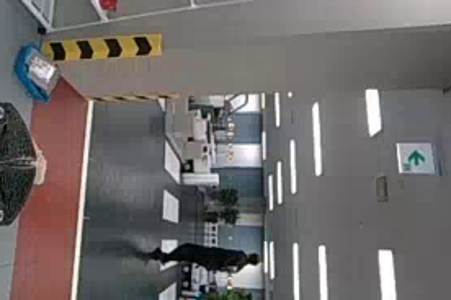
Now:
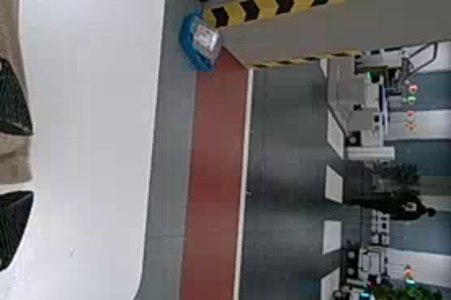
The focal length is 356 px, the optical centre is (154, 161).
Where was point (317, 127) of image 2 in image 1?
[156, 156]
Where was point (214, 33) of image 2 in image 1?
[51, 66]
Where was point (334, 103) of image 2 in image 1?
[170, 135]
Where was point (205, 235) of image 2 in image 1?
[38, 262]
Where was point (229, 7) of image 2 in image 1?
[67, 43]
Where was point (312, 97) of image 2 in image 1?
[152, 128]
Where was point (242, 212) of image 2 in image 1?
[79, 237]
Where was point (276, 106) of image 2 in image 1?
[116, 136]
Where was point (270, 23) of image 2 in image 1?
[103, 64]
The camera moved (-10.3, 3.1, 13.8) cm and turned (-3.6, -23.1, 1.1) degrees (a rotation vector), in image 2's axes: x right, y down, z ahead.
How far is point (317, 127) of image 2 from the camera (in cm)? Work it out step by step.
Same point in image 1: (156, 156)
Lens distortion: small
Without the rotation = (156, 156) rotated by (3.6, 23.1, -1.1) degrees = (308, 130)
Parallax in x = 308 - 317 = -9 px, too small to triangulate
Estimated depth ≈ 531.8 cm
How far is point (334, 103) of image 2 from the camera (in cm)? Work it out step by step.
Same point in image 1: (170, 135)
Lens distortion: small
Without the rotation = (170, 135) rotated by (3.6, 23.1, -1.1) degrees = (325, 106)
Parallax in x = 325 - 334 = -9 px, too small to triangulate
Estimated depth ≈ 606.6 cm
